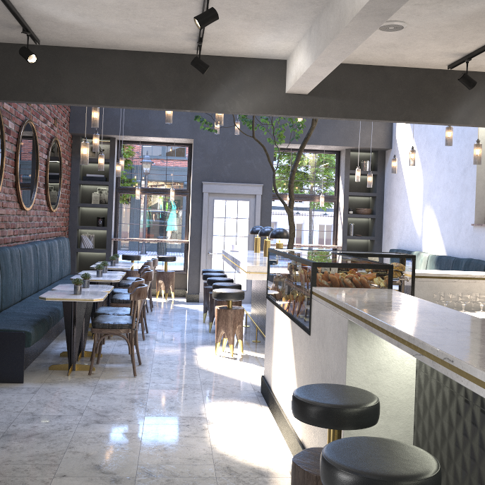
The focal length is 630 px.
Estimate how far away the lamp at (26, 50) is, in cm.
496.6
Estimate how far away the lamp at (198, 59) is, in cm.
508.5
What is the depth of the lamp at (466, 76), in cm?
527.8
